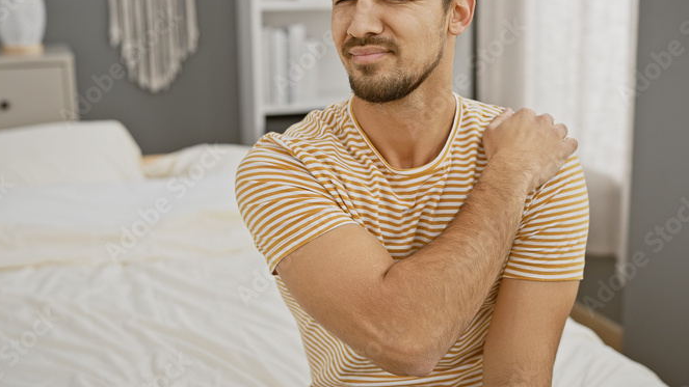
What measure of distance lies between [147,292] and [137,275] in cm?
13

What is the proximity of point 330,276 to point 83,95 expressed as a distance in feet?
9.04

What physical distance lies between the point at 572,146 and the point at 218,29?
8.83ft

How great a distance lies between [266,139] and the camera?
1216mm

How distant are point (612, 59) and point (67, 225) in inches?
66.6

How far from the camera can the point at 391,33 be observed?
1122 millimetres

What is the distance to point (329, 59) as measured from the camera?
3.59 m

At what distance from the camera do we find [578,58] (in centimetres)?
279

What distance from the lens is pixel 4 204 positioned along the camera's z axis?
2.40m

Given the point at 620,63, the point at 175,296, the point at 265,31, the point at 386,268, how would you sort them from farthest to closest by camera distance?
1. the point at 265,31
2. the point at 620,63
3. the point at 175,296
4. the point at 386,268

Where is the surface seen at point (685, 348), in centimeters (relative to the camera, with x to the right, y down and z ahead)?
(92, 42, 228)

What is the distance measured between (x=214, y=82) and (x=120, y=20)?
46cm

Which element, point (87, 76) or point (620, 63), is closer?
point (620, 63)

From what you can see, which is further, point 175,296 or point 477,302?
point 175,296

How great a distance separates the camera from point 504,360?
1131mm

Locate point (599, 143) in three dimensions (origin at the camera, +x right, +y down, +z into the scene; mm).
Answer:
(833, -163, 2784)

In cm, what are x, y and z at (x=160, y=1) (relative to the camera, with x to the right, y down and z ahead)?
(-74, -78, 355)

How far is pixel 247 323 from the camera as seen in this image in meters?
1.92

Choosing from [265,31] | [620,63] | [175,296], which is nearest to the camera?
[175,296]

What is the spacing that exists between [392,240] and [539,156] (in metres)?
0.23

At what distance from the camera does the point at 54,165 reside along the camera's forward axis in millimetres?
2813

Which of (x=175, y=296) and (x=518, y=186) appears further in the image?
(x=175, y=296)

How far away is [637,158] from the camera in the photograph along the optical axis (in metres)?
2.42
